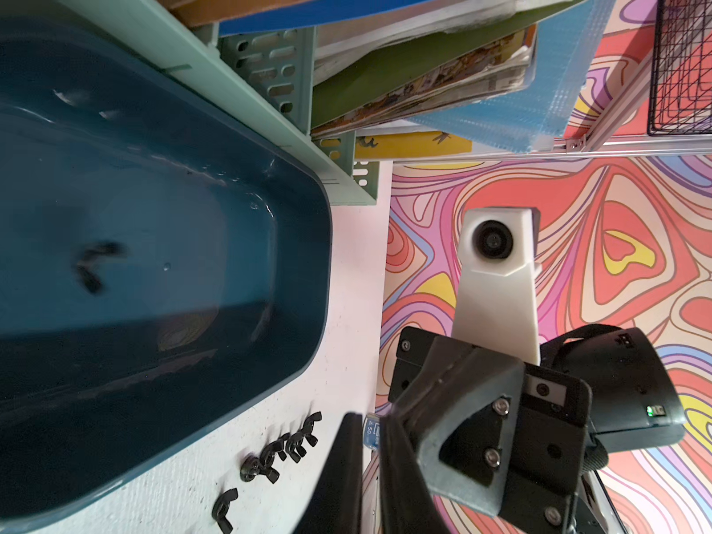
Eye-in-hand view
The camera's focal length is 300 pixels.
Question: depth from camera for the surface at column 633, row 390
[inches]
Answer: 7

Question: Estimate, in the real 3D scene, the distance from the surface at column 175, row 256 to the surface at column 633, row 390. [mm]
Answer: 312

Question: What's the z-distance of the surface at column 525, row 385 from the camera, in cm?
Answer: 16

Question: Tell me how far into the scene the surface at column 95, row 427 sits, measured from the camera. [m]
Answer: 0.16

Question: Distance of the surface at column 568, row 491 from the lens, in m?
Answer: 0.13

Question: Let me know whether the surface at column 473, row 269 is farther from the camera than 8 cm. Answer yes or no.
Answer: yes

